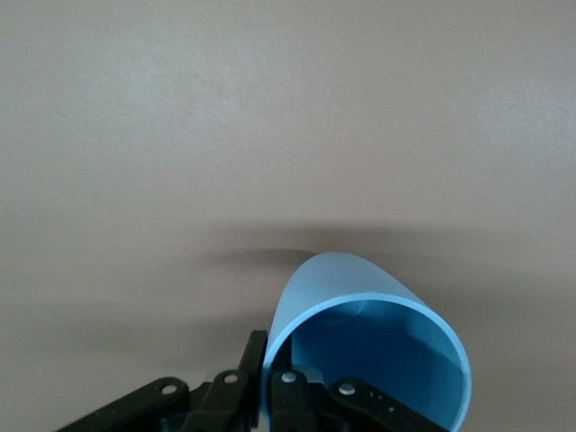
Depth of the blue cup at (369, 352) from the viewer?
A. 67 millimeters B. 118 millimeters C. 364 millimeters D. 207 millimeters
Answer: D
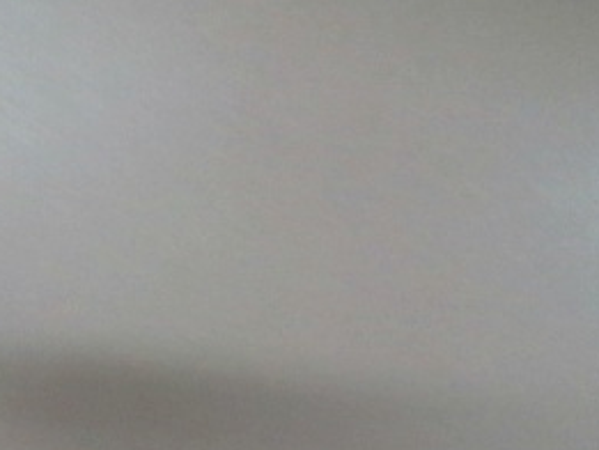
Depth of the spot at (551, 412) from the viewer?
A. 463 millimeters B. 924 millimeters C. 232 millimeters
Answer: A
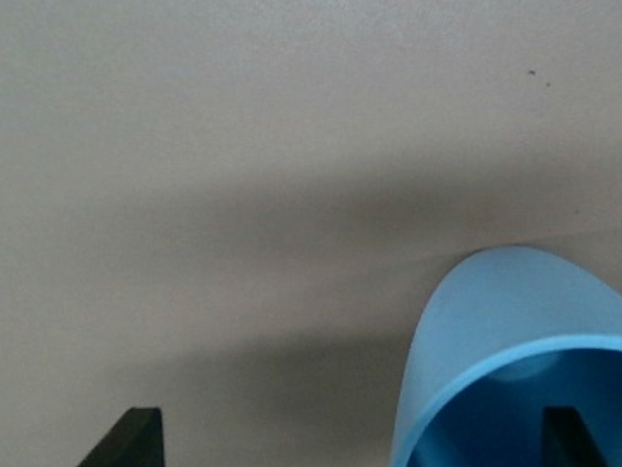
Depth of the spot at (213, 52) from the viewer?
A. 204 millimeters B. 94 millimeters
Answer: A
